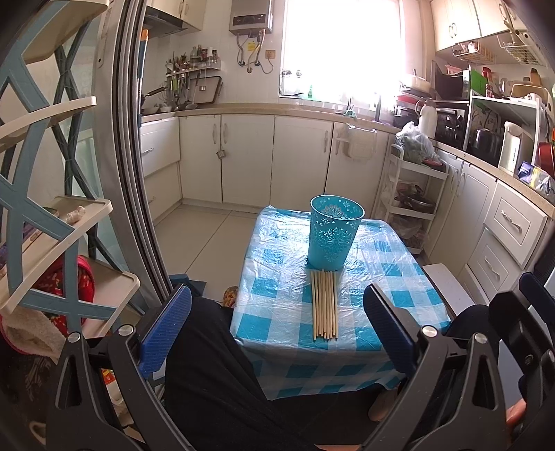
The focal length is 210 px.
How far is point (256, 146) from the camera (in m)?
1.339
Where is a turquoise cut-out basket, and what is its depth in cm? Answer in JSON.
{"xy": [332, 245], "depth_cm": 47.3}
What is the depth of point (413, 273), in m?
0.500
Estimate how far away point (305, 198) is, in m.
1.470
